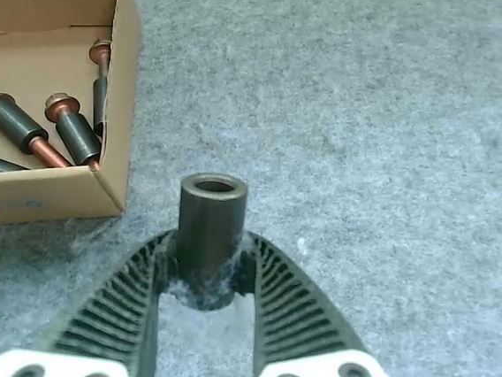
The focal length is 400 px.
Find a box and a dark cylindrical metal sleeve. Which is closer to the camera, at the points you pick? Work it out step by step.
Box: pixel (19, 23), depth ≈ 28.1 cm
Dark cylindrical metal sleeve: pixel (82, 144), depth ≈ 22.2 cm
Compare the depths: 22.2 < 28.1
Answer: dark cylindrical metal sleeve
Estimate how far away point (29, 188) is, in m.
0.183
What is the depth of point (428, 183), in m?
0.220
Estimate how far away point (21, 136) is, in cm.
22.7
